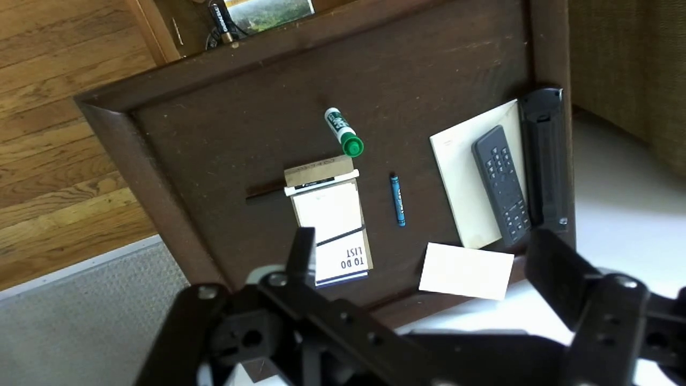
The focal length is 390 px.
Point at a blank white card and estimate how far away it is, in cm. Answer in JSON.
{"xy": [465, 270], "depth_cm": 56.6}
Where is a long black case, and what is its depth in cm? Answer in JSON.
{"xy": [543, 161], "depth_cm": 48.0}
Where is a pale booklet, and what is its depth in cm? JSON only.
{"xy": [457, 172], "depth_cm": 50.3}
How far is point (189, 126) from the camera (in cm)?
42.4
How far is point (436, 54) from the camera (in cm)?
44.1
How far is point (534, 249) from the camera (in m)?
0.153
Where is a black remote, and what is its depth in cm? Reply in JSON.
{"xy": [500, 183], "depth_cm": 48.9}
